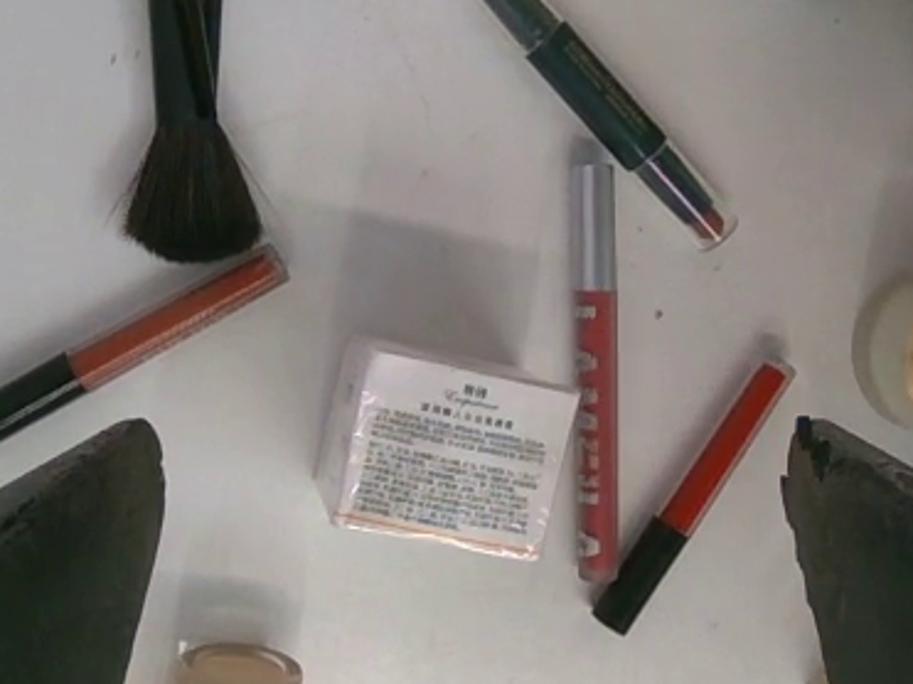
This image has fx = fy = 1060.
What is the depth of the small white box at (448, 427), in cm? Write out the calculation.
True size ≈ 4.7 cm
Opposite edges: (423, 537), (464, 362)
Size in pixels = sqrt((464 - 423)^2 + (537 - 362)^2) = 180 px
Distance = focal length * true size / size in pixels = 1060 * 4.7 / 180 = 27.7 cm
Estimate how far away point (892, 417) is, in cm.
35.9
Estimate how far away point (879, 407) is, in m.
0.36
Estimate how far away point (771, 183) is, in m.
0.35
